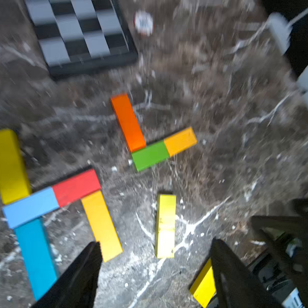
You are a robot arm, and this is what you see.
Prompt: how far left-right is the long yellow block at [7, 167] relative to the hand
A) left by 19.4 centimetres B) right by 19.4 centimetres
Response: A) left by 19.4 centimetres

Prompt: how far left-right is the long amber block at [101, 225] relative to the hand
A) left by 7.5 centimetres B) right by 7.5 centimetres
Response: A) left by 7.5 centimetres

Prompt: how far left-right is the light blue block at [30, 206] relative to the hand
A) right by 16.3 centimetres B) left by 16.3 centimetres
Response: B) left by 16.3 centimetres

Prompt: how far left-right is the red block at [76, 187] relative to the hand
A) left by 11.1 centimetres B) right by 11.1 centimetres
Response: A) left by 11.1 centimetres

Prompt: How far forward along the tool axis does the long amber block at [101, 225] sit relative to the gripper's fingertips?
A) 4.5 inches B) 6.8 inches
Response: A) 4.5 inches

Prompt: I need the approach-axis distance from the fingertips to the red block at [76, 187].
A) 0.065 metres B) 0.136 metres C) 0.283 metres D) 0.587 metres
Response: B) 0.136 metres

